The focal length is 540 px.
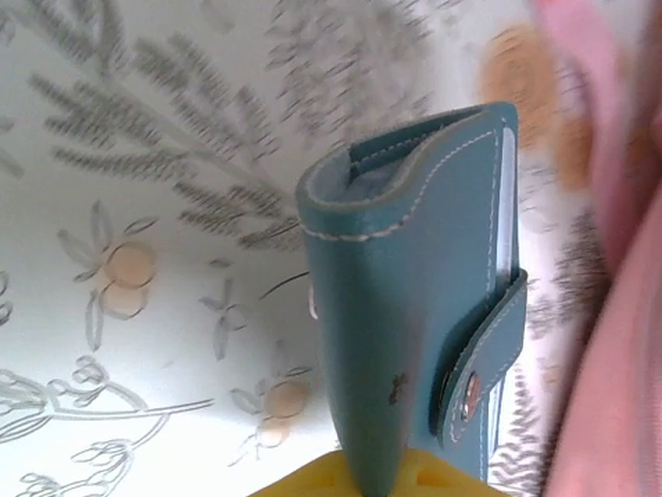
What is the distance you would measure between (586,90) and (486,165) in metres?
0.13

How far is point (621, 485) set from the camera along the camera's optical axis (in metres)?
0.19

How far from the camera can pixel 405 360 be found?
6.8 cm

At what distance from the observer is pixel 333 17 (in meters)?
0.15

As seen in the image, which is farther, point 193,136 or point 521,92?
point 521,92

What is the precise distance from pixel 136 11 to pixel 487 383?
110 millimetres

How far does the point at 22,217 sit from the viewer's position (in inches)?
4.53

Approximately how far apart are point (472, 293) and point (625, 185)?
15.9 cm

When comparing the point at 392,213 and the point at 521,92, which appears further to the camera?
the point at 521,92

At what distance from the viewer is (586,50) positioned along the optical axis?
201 mm

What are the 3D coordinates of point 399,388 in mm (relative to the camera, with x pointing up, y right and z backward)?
(-18, 9, -69)

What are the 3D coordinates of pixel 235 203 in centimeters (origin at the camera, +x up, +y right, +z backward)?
(1.1, -2.4, -13.8)

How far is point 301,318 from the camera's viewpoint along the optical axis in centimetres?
15.3

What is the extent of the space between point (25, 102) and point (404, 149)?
7.8cm

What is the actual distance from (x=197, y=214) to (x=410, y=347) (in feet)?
0.26

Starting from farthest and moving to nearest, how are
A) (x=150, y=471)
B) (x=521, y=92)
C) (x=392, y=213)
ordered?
(x=521, y=92) > (x=150, y=471) > (x=392, y=213)

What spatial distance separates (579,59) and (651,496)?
0.16m

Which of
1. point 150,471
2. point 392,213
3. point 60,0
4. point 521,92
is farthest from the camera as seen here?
point 521,92

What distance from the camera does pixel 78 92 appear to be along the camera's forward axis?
0.12 metres

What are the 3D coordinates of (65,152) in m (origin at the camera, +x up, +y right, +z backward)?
(0.020, -0.055, -0.118)

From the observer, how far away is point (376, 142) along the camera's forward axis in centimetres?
8.5

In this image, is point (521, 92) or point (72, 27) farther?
point (521, 92)

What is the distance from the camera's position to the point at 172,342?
134mm
